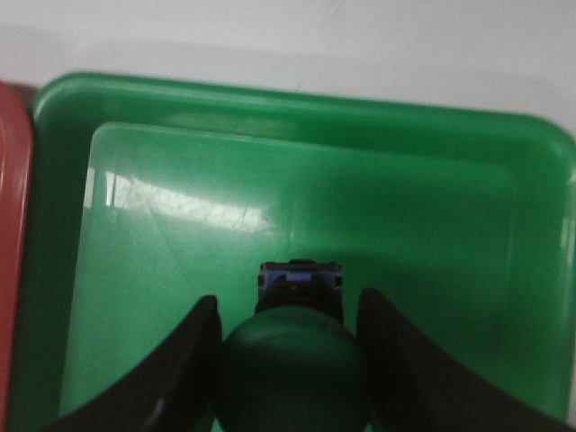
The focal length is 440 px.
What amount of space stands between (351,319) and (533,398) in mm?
86

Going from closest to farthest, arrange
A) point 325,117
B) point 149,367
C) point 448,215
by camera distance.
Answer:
point 149,367
point 325,117
point 448,215

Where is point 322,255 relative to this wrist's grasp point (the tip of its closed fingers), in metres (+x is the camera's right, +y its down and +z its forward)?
(0.016, -0.007, 0.106)

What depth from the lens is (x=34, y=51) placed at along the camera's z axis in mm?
233

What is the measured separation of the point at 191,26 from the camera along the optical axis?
226 mm

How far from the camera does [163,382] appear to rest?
0.243 feet

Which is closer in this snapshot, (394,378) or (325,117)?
(394,378)

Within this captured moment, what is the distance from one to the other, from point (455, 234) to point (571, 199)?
0.05 metres

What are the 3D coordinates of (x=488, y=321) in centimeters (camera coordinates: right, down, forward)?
(9.9, 5.7, 21.9)

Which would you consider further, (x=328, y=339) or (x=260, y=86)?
(x=260, y=86)

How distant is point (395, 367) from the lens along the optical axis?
8.5cm

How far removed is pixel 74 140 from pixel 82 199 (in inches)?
1.18

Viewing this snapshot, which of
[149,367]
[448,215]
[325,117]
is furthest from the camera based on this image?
[448,215]

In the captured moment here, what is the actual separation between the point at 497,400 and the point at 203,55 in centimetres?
20.3

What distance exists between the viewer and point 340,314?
0.13 metres

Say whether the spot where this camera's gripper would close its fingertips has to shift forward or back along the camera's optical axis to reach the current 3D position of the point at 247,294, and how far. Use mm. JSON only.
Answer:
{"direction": "forward", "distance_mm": 107}

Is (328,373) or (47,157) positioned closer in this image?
(328,373)

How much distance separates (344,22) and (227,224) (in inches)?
4.58

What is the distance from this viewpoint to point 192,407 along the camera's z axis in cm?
8.4

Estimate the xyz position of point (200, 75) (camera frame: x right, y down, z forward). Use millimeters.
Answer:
(-43, -66, 225)

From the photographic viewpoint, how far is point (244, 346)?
9.5 cm

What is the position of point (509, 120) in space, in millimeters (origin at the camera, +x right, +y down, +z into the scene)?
(96, -37, 191)

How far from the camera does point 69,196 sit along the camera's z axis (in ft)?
0.72

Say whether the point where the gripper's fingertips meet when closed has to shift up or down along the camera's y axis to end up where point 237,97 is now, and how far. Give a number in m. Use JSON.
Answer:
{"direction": "up", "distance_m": 0.080}

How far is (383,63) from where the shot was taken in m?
0.22

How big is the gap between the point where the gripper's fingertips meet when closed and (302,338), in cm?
2.2

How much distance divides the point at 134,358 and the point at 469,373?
0.19 meters
